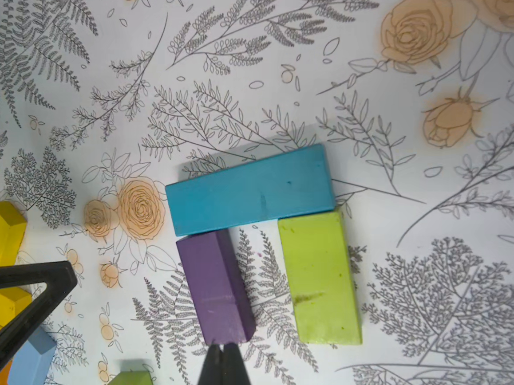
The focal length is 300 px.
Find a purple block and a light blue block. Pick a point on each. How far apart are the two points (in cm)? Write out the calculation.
Purple block: pixel (215, 283), depth ≈ 16.8 cm
Light blue block: pixel (278, 186), depth ≈ 14.7 cm
Difference in the image plane ≈ 5.9 cm
Depth difference = 16.8 − 14.7 = 2.1 cm
Distance = √(difference in the image plane² + depth difference²) = √(5.9² + 2.1²) = 6.3 cm
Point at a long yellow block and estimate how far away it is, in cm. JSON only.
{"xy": [5, 224], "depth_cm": 24.2}
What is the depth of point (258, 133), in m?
0.163
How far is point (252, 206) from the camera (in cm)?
15.4
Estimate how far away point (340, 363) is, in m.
0.159
